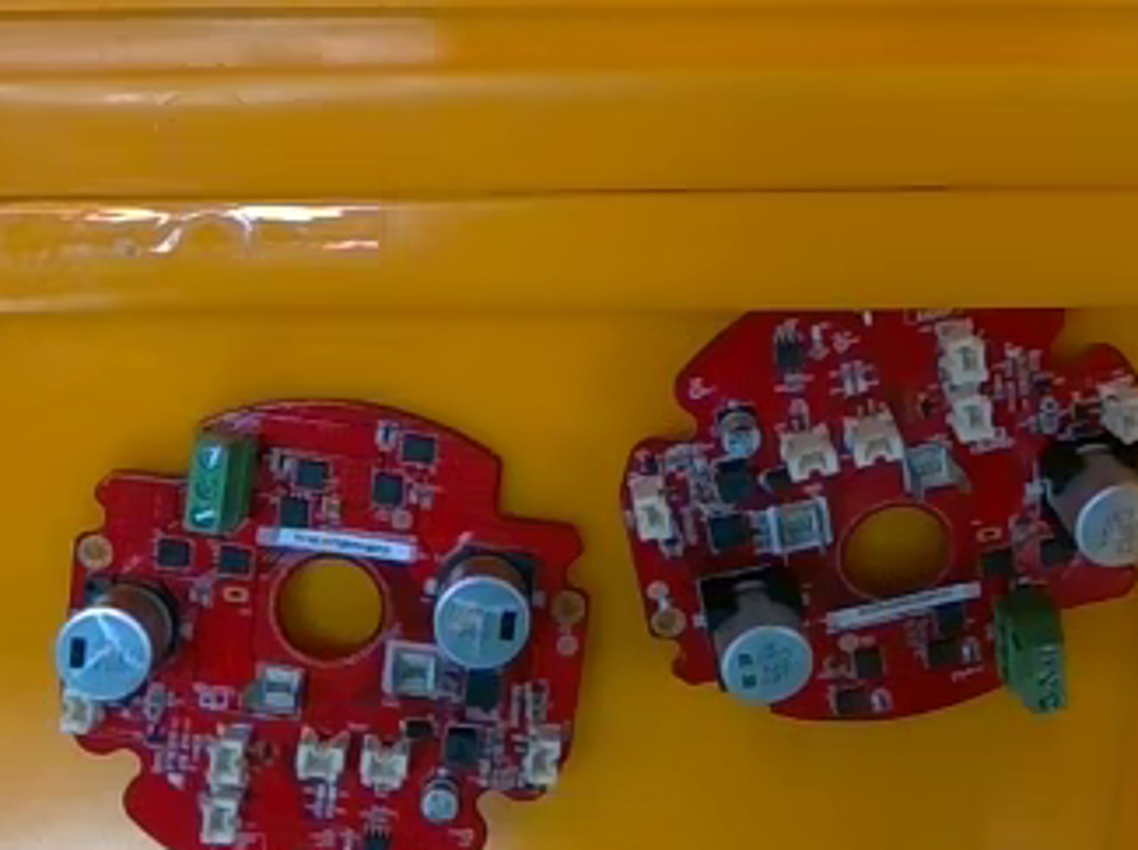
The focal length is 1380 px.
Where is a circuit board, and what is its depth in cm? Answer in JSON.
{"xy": [477, 659], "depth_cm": 22.8}
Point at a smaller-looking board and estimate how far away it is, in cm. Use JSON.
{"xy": [758, 547], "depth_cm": 24.1}
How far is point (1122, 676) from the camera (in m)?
0.26
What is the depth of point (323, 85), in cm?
16.7
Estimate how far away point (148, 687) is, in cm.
24.2
